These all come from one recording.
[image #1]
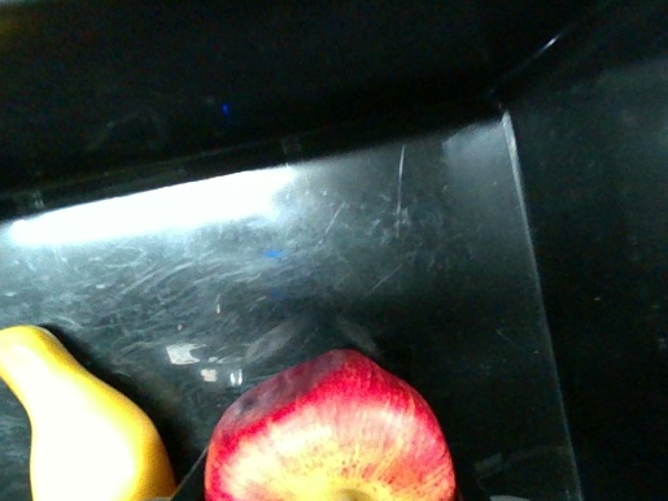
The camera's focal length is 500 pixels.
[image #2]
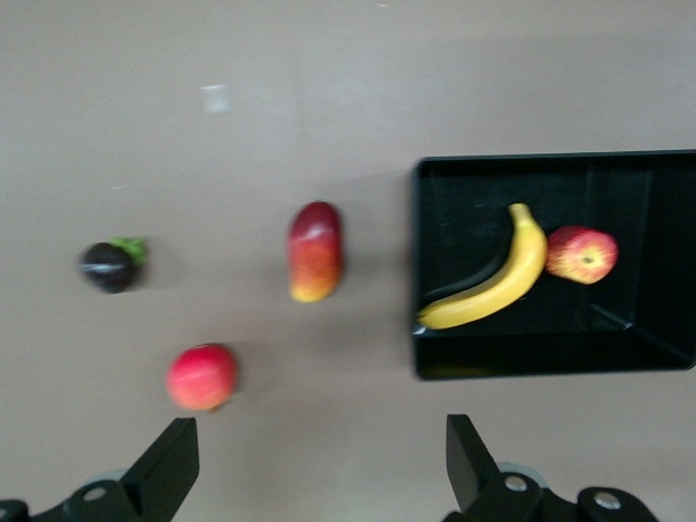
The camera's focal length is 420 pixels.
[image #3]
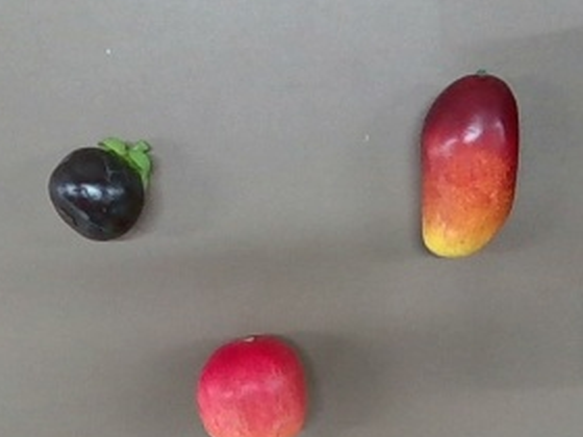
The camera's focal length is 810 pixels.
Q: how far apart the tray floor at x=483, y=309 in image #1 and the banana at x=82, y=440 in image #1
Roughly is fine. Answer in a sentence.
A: In the real scene, the tray floor at x=483, y=309 in image #1 and the banana at x=82, y=440 in image #1 are separated by 142 mm, point to point.
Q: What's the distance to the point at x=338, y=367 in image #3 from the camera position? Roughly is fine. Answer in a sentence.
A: Seen from the camera, the point at x=338, y=367 in image #3 lies at a depth of 592 mm.
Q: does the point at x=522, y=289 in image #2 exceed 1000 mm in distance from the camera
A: No
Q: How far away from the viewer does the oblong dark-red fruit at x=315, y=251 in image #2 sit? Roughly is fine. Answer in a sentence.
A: The oblong dark-red fruit at x=315, y=251 in image #2 has a depth from the camera of 471 mm.
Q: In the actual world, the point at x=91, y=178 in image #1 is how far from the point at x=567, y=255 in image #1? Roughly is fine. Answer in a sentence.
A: The vector from the point at x=91, y=178 in image #1 to the point at x=567, y=255 in image #1 has a length of 165 mm.
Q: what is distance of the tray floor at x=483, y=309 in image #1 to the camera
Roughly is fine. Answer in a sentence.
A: The tray floor at x=483, y=309 in image #1 appears at a camera distance of 190 mm.
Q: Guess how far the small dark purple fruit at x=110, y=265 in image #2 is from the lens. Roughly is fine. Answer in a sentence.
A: Seen from the camera, the small dark purple fruit at x=110, y=265 in image #2 lies at a depth of 478 mm.
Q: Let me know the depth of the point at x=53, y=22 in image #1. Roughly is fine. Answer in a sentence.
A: The distance from the camera to the point at x=53, y=22 in image #1 is 85 mm.
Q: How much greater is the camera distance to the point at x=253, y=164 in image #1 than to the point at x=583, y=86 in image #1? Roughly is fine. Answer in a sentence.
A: The depth offset of the point at x=253, y=164 in image #1 relative to the point at x=583, y=86 in image #1 is 35 mm.
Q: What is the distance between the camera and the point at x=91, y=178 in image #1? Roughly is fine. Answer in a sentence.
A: From where the picture was taken, the point at x=91, y=178 in image #1 is about 175 mm away.
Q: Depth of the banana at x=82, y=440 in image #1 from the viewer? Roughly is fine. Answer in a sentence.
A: The camera is separated from the banana at x=82, y=440 in image #1 by 152 mm.
